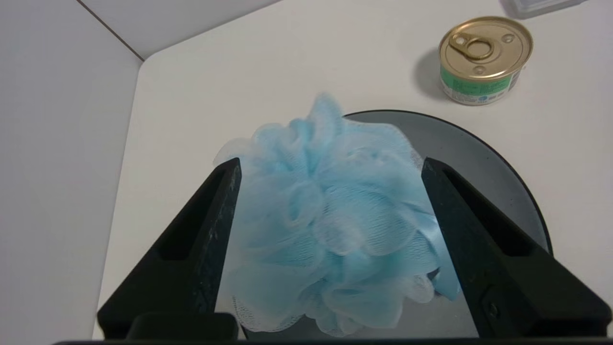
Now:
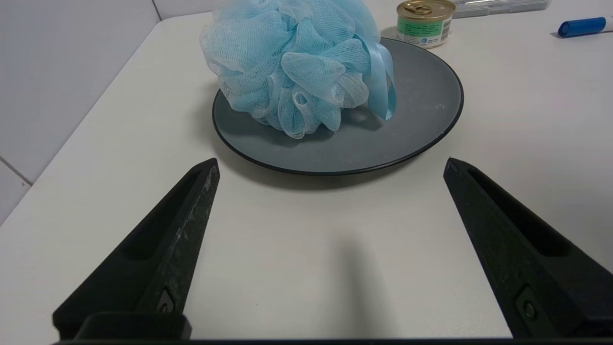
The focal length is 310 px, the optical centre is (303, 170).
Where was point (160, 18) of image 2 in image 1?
[140, 58]
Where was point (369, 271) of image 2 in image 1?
out of view
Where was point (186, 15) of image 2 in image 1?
[168, 49]
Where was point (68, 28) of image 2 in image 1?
[50, 175]
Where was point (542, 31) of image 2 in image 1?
out of view
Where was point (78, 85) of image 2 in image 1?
[86, 228]
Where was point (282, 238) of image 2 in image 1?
out of view
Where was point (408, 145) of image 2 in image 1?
out of view
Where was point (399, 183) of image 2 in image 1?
out of view
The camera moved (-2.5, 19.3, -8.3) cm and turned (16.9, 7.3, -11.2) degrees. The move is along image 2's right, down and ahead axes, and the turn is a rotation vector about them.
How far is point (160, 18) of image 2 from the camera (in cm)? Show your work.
In image 1: (140, 58)
Lens distortion: small
With the camera's turn undone = (140, 58) rotated by (-16.9, -7.3, 11.2) degrees = (118, 117)
Disparity in y = 117 - 18 = 99 px
Pixels from centre = 117 - 170 = -53 px
Depth = (focal length * move down - pixels from centre * move ahead) / disparity = (310 * 19.3 - (-53) * (-8.3)) / 99 = (5983 - 439.9) / 99 = 5543.1 / 99 = 56.0 cm
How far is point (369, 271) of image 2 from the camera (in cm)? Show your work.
In image 1: out of view, so can't triangulate
Estimated depth ≈ 18.7 cm
